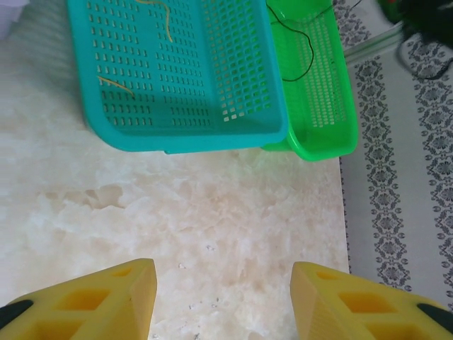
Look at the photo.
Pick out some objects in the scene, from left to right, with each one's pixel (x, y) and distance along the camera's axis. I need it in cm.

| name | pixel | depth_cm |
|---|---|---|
| teal plastic basket | [170, 76] | 37.9 |
| green plastic basket | [323, 117] | 59.9 |

